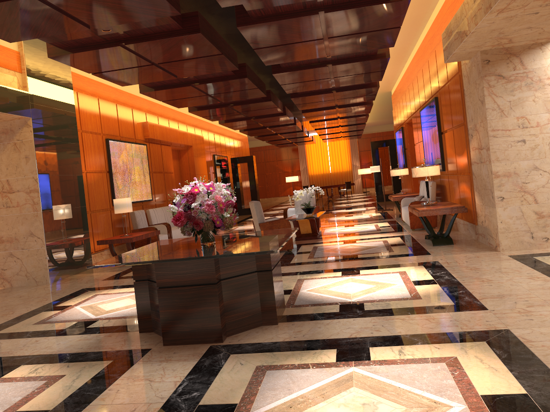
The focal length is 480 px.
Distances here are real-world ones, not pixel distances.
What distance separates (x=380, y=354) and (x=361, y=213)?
11693mm

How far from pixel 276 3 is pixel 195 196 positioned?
8.88 ft

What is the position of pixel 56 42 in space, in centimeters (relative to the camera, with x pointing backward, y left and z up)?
(-617, 284, 188)

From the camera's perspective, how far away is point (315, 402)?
2.70m

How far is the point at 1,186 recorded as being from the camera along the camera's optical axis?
789 cm

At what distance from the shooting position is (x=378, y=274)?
5.87 metres

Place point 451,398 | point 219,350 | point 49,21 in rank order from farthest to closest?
point 49,21 → point 219,350 → point 451,398

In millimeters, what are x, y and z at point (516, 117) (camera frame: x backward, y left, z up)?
(-6359, -3233, 933)

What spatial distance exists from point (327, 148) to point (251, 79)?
2209 cm

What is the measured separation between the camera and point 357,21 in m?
6.33

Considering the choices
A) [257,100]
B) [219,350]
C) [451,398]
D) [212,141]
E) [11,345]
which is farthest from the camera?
[212,141]

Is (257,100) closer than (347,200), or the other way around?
(257,100)

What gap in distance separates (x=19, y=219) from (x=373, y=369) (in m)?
6.85

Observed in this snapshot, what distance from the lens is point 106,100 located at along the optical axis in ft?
34.4

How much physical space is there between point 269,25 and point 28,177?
15.5 ft

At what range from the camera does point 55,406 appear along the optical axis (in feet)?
9.92

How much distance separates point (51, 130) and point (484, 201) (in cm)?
717

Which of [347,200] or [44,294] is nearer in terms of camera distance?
[44,294]

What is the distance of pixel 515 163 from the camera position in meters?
6.37

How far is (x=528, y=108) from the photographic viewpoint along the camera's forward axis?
20.8 feet

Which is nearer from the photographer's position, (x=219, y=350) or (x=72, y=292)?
(x=219, y=350)

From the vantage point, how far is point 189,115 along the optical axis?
16.1m

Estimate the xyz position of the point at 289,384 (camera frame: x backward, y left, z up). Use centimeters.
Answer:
(-297, -9, -124)
